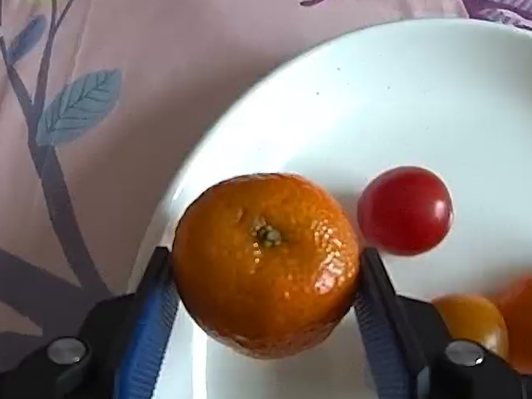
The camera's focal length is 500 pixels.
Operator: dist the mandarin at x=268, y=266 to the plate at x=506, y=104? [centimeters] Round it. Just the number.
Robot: 15
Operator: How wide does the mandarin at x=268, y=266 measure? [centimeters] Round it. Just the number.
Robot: 4
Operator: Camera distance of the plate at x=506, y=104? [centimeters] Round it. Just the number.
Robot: 19
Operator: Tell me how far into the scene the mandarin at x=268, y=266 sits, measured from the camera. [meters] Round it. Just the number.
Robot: 0.10
